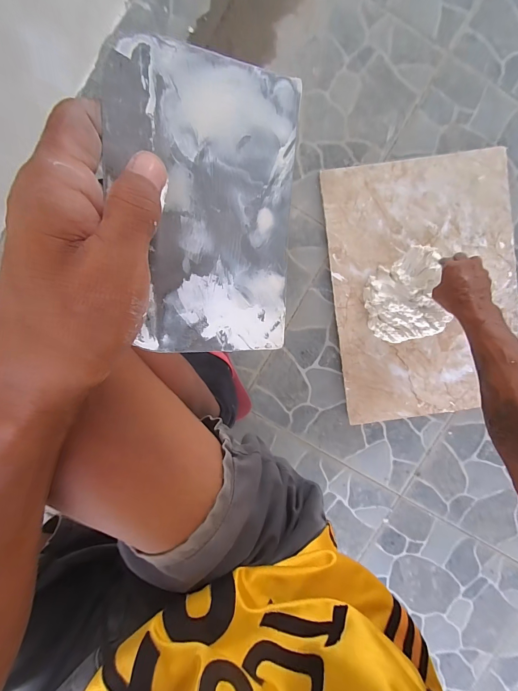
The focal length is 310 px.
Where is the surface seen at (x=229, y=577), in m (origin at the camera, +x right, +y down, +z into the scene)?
(-0.025, 0.201, 0.271)

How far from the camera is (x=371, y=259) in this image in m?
0.603

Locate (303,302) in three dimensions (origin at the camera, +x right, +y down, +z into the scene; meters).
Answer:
(0.089, -0.085, 0.618)

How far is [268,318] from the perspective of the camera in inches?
7.23

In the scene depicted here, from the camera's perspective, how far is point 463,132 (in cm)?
60.2

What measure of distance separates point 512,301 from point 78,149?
747mm

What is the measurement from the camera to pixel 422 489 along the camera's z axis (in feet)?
2.159

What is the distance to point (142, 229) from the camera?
0.130 metres

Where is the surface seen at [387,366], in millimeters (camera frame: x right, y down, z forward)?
(255, 42, 616)

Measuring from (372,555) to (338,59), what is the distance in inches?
39.05

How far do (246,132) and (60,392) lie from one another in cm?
15.5

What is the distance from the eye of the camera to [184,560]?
9.91 inches

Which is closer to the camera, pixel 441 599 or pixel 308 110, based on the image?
pixel 308 110

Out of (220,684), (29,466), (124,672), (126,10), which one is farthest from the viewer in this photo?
(126,10)

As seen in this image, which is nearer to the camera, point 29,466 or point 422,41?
point 29,466

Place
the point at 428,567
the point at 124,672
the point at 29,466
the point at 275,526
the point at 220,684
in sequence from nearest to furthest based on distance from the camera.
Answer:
the point at 29,466
the point at 220,684
the point at 124,672
the point at 275,526
the point at 428,567

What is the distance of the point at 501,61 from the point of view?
59.2 centimetres

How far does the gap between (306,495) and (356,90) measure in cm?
70.8

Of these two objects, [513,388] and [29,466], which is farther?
[513,388]

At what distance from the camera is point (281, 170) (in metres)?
0.172

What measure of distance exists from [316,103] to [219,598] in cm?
75.8

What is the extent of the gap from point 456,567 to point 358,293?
25.20 inches

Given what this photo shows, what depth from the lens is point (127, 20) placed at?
21.87 inches
